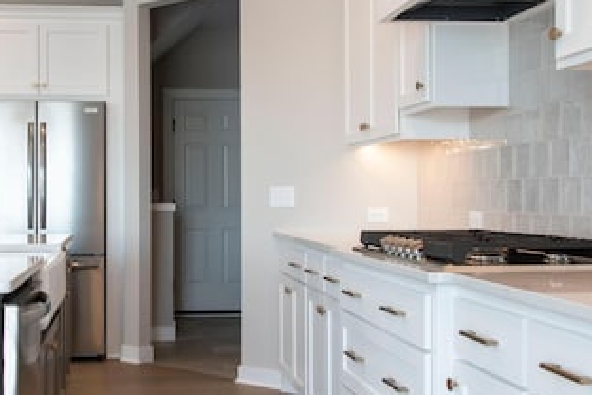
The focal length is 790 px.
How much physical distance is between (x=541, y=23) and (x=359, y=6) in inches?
49.2

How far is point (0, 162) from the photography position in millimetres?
5170

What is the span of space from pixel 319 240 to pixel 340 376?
70 cm

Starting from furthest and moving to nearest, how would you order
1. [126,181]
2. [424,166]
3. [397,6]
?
[126,181] > [424,166] > [397,6]

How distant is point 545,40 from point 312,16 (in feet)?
6.32

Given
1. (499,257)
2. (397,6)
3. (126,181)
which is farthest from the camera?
(126,181)

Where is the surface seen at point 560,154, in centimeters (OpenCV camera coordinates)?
(89, -15, 280)

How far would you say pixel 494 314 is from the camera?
6.35 ft

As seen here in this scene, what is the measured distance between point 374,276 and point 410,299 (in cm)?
34

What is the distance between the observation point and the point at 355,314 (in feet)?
9.58

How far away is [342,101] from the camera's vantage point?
14.7ft

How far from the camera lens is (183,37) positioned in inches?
279

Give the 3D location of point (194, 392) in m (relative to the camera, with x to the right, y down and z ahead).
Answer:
(-0.58, 1.11, 4.46)

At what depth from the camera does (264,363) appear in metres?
4.68

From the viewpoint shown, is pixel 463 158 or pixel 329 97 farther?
pixel 329 97

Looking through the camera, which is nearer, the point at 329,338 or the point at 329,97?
the point at 329,338

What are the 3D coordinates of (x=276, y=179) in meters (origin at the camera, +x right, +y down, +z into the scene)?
(-0.12, -0.11, 4.65)

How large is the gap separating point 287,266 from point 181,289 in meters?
3.25

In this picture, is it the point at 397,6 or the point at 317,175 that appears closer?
the point at 397,6

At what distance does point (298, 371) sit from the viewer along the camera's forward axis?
12.9ft

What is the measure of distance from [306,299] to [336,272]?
1.96 ft

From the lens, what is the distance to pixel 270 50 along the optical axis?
4.69 meters

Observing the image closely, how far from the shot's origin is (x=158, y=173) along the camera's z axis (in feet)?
23.6
